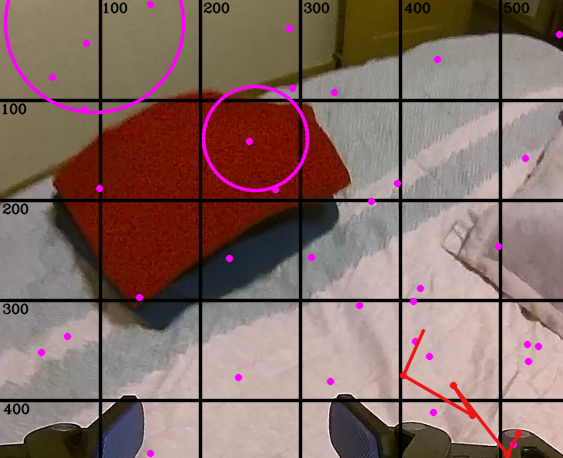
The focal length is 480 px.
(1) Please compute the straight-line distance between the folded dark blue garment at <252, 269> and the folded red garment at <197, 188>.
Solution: The distance is about 0.110 meters.
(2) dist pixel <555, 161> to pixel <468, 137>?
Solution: Around 0.149 meters.
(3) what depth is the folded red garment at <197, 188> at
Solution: It's about 0.489 meters away.
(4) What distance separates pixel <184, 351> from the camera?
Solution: That's 0.456 meters.
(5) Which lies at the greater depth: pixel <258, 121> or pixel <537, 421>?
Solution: Pixel <258, 121> is deeper.
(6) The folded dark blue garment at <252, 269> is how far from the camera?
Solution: Around 0.531 meters.
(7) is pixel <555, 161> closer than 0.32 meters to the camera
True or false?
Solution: false
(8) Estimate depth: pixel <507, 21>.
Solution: Depth: 2.401 meters.
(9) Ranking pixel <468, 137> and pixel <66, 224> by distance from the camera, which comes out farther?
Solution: My answer is pixel <468, 137>.
